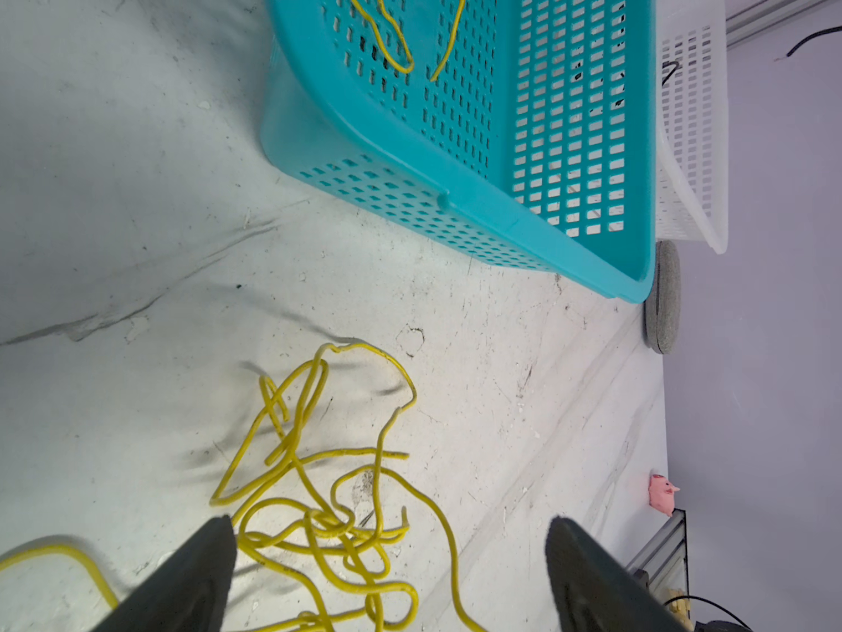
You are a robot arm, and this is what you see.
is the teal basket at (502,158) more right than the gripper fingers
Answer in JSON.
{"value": true}
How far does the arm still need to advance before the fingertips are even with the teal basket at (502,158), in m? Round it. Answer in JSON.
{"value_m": 0.28}
